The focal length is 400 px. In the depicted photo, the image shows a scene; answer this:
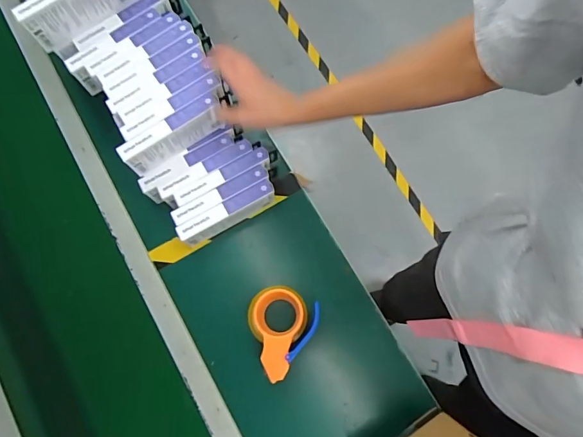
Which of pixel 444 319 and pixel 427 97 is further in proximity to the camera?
pixel 444 319

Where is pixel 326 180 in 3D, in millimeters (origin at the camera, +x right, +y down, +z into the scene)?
(143, -155, 1621)

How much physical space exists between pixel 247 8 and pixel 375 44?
2.657 ft

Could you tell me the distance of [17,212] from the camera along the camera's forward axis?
1021 mm

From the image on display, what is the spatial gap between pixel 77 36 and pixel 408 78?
21.32 inches

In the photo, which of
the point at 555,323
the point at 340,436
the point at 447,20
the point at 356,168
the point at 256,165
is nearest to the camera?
the point at 555,323

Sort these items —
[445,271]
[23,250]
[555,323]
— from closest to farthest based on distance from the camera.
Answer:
[555,323]
[445,271]
[23,250]

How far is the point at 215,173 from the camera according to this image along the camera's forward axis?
26.81 inches

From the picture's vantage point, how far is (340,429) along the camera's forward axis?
765 millimetres

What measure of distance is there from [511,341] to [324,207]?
121.5 cm

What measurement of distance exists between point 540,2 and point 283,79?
1.44m

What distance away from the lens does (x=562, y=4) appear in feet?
0.88

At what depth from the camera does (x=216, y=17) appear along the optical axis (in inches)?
66.43

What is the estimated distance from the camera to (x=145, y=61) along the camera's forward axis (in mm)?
649

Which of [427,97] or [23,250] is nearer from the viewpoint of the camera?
[427,97]

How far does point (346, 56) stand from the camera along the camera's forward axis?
224.4cm

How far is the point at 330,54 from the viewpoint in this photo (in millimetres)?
2269

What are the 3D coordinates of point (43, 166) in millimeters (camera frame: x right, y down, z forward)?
(-670, -142, 1082)

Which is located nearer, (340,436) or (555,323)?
(555,323)

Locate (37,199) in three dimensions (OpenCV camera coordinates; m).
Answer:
(-0.669, -0.050, 1.055)

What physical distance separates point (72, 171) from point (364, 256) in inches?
41.27

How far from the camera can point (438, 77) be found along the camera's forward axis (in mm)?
446

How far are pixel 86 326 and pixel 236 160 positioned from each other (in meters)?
0.66
